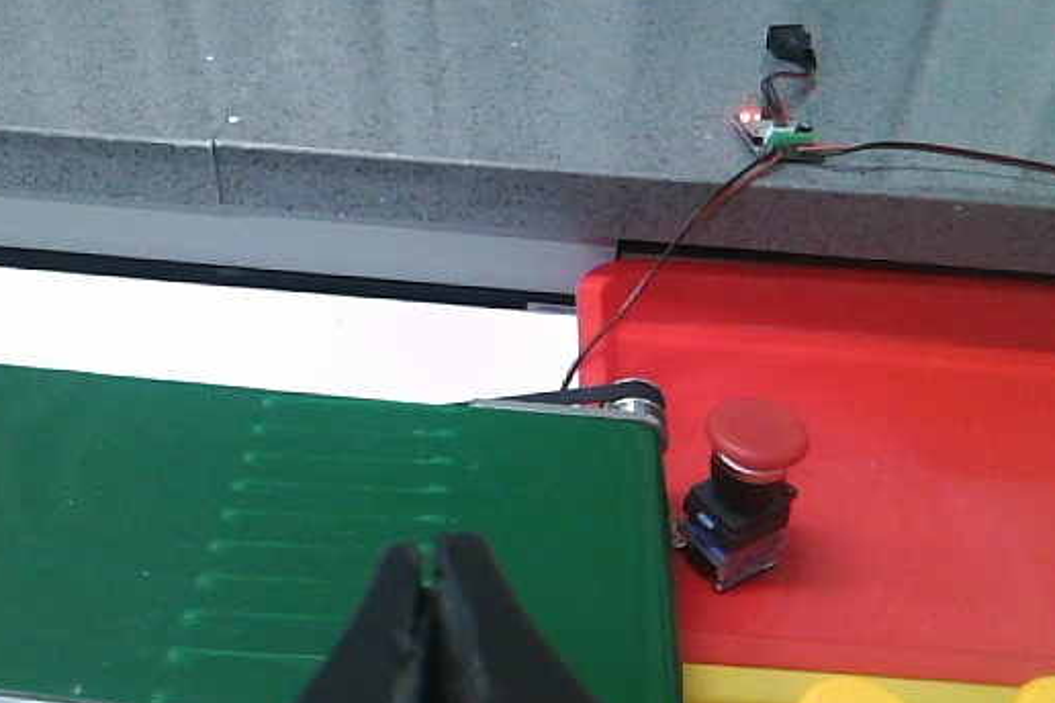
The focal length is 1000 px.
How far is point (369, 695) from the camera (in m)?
0.081
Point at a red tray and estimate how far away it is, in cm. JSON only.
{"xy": [931, 563], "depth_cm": 43.1}
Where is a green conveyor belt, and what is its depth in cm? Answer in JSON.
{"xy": [9, 530], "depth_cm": 35.5}
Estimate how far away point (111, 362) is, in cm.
54.0
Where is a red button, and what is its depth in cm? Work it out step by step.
Position in the image: (759, 434)
Edges: (708, 437), (806, 437)
Size in the image = 806 - 708 = 98 px
Actual size ≈ 3.6 cm
Depth = focal length · actual size / size in the image = 1000 · 3.6 / 98 = 36.7 cm
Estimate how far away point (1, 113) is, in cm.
55.5
